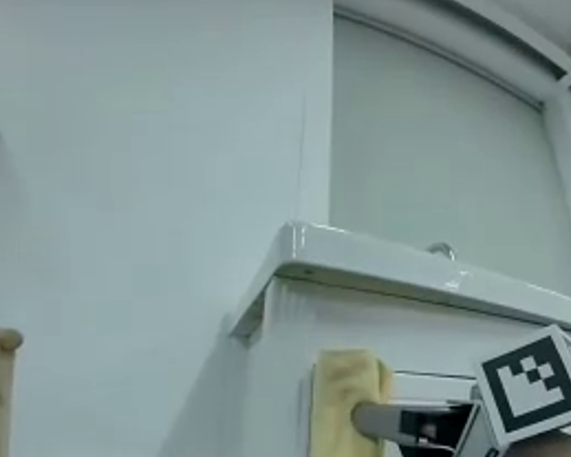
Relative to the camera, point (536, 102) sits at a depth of 2.12 m.
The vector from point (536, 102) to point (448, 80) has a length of 0.91 m.
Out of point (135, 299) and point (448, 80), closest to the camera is point (135, 299).
